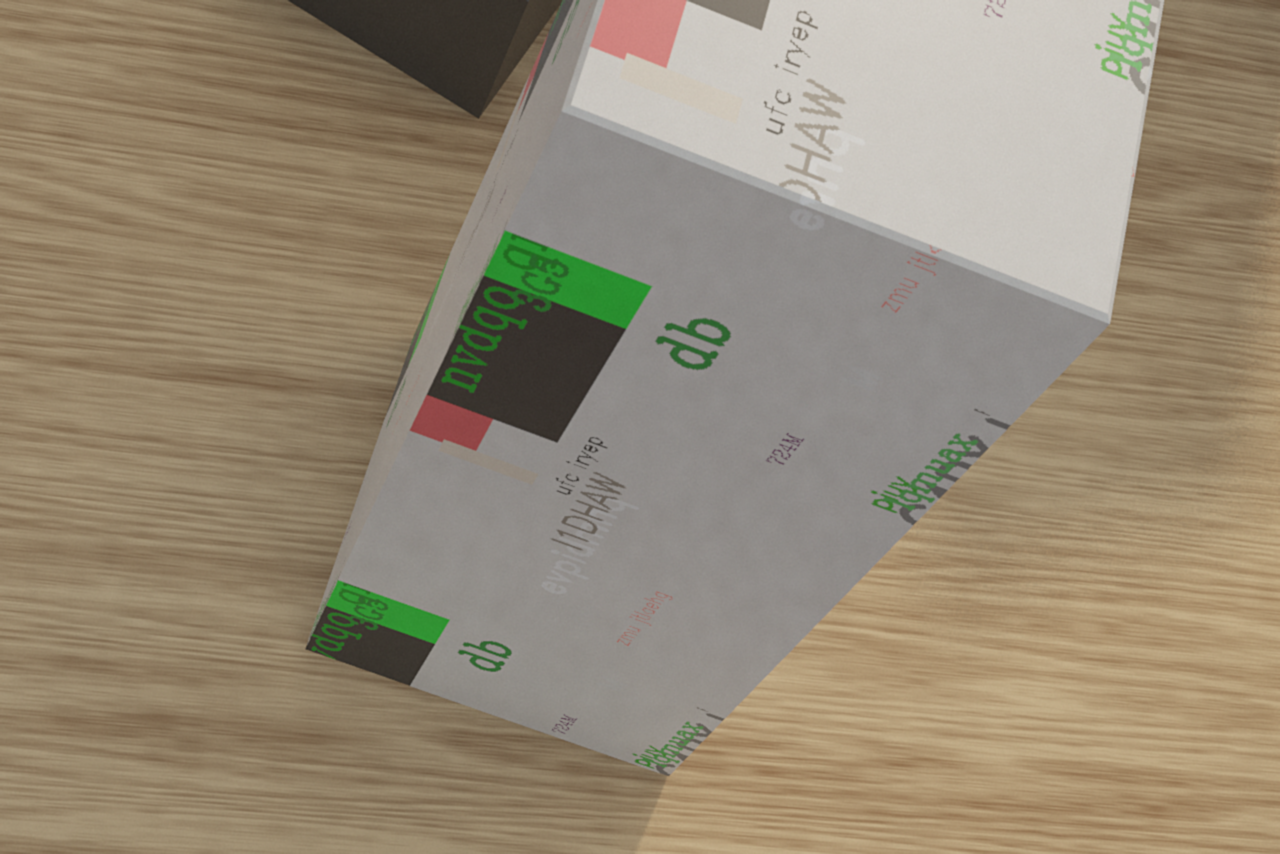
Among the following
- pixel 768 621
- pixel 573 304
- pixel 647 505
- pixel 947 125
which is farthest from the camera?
pixel 768 621

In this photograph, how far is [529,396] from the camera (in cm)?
34.9

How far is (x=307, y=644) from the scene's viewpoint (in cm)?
44.6

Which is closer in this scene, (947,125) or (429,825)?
(947,125)

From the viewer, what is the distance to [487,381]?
0.348 metres

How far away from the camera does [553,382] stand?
13.55 inches

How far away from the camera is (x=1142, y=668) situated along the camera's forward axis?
50.2 centimetres

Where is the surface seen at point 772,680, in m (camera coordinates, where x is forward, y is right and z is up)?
(0.475, 0.026, -0.051)

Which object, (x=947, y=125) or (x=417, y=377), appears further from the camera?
(x=417, y=377)

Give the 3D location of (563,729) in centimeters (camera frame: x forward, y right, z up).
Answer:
(45.2, -1.4, -5.7)

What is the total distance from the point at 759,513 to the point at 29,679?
0.491 ft

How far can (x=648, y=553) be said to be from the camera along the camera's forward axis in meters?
0.382

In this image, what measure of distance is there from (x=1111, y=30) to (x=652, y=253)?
0.070m

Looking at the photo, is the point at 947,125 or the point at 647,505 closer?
the point at 947,125

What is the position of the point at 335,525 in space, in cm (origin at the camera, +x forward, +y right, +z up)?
(46.2, -5.9, -1.9)

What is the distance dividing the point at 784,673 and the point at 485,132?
13.4 centimetres

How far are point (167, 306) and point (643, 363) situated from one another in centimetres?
16.8

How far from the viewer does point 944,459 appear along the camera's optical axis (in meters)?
0.337

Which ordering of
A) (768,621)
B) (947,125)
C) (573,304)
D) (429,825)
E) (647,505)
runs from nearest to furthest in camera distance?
(947,125), (573,304), (647,505), (768,621), (429,825)

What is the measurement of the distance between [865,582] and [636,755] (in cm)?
6.7

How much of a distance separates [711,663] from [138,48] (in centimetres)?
18.8

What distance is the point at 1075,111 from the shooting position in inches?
12.30

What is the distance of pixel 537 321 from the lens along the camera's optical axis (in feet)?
1.087
